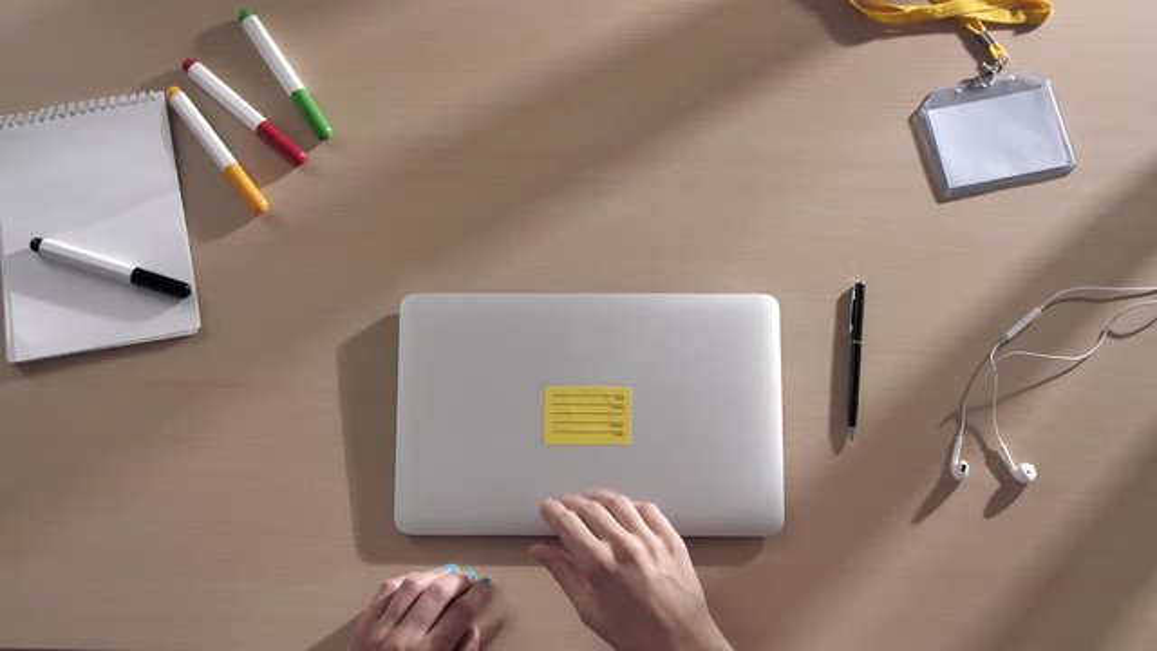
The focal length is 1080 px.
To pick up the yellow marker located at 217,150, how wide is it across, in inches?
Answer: 0.5 inches.
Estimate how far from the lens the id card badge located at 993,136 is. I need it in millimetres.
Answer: 884 millimetres.
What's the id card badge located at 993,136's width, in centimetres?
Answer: 11.7 centimetres.
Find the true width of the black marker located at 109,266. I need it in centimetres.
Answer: 1.5 centimetres.
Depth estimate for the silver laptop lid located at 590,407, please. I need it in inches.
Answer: 32.7 inches.
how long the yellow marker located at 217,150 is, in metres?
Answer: 0.130 metres.
